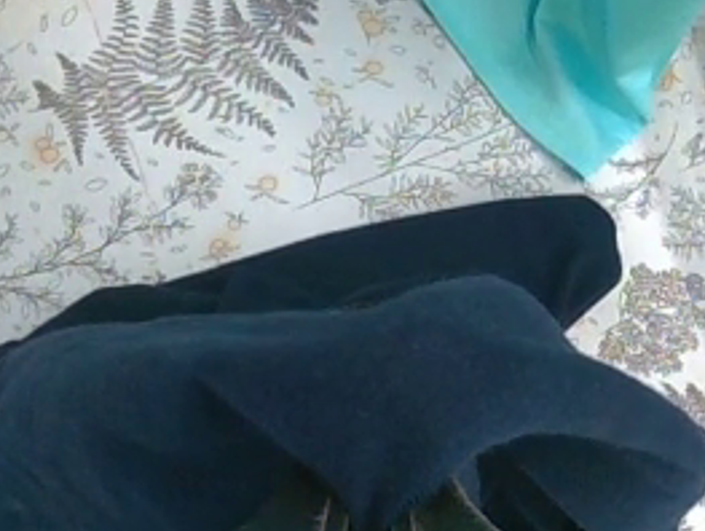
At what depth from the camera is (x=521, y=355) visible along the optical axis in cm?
12.4

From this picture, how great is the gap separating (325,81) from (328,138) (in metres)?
0.032

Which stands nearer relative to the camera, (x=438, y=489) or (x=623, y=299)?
(x=438, y=489)

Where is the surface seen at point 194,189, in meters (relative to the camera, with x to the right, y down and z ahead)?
(-0.078, -0.037, 0.519)

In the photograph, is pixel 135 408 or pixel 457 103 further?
pixel 457 103

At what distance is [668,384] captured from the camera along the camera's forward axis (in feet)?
1.741

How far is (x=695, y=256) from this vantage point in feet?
1.827

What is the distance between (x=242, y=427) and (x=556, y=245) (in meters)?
0.412

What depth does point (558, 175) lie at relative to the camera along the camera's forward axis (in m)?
0.556

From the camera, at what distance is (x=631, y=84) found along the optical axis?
0.545 meters

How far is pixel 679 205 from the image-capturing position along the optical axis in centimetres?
56.4

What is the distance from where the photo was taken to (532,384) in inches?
4.82

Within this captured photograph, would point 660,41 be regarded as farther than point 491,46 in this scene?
No

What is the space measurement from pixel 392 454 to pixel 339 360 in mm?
15

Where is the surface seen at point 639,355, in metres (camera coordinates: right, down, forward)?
(0.148, 0.047, 0.533)

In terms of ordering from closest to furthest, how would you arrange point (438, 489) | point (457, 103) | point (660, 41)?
point (438, 489), point (660, 41), point (457, 103)

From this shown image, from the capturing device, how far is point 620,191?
0.561 m

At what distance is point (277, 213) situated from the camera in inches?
20.59

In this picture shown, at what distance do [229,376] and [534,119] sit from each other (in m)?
0.456

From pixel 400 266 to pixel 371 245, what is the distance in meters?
0.019

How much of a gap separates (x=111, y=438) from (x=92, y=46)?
0.425 metres

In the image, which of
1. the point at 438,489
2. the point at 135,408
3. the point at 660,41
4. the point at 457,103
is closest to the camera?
the point at 438,489

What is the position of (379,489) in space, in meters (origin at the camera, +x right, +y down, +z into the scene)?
(0.003, 0.023, 0.107)
